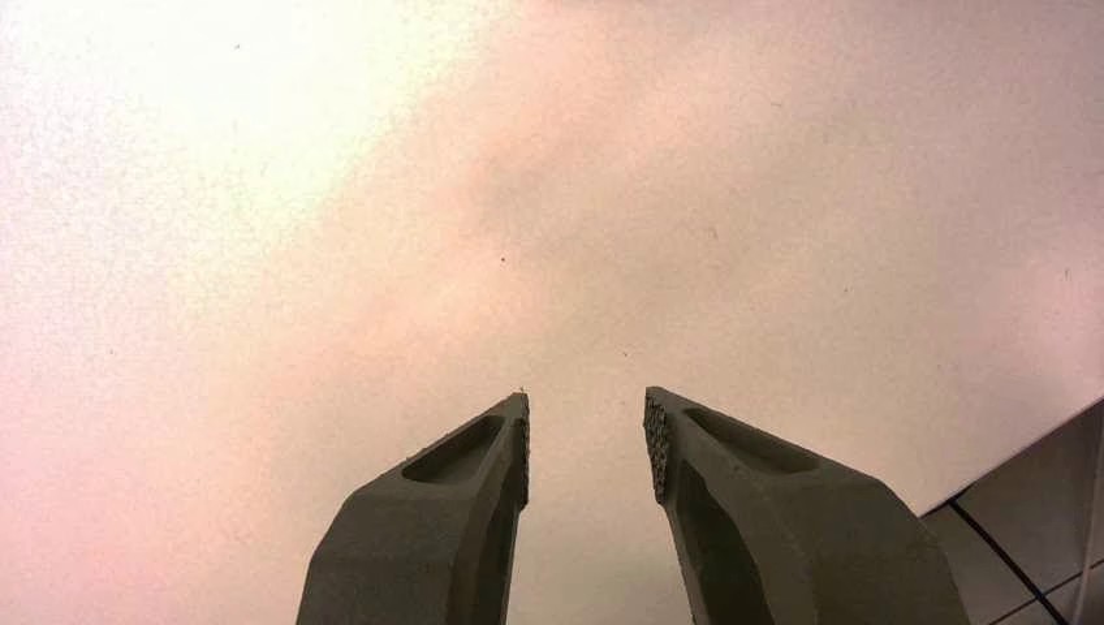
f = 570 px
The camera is 0.28 metres above the work surface.
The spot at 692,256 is 0.00 metres above the work surface.
